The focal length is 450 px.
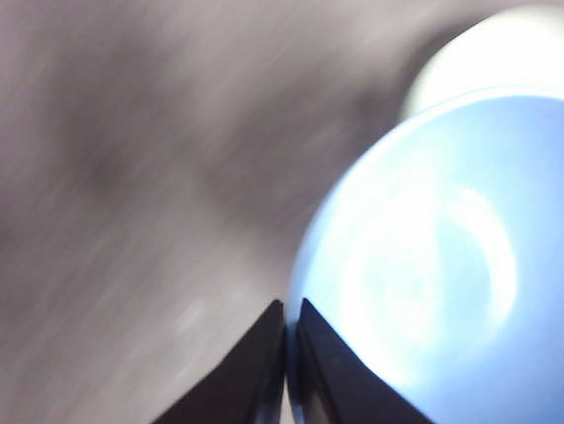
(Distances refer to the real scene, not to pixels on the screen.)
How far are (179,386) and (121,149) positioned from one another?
0.432ft

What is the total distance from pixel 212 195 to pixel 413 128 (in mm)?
158

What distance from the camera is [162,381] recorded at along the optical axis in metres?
0.24

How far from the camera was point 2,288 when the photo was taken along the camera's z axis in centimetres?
22.8

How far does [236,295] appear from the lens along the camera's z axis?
0.25 meters

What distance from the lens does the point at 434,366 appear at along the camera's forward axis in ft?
0.51

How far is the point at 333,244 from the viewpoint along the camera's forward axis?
0.14m

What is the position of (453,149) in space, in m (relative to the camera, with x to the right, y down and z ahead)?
(0.055, -0.020, 0.143)

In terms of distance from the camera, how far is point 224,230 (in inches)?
10.13

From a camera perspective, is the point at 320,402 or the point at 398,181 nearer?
the point at 320,402

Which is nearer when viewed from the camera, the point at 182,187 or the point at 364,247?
the point at 364,247

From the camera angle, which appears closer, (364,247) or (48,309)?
(364,247)

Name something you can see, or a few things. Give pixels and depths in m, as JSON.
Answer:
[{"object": "plate", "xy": [502, 50], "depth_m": 0.317}, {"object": "bowl", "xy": [433, 284], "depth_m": 0.157}]

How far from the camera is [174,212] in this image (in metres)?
0.25

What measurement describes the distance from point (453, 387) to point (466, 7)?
10.79 inches

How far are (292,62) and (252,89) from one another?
0.108ft

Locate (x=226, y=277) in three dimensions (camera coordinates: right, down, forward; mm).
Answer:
(-31, 37, 254)

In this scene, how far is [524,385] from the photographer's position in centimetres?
15.4
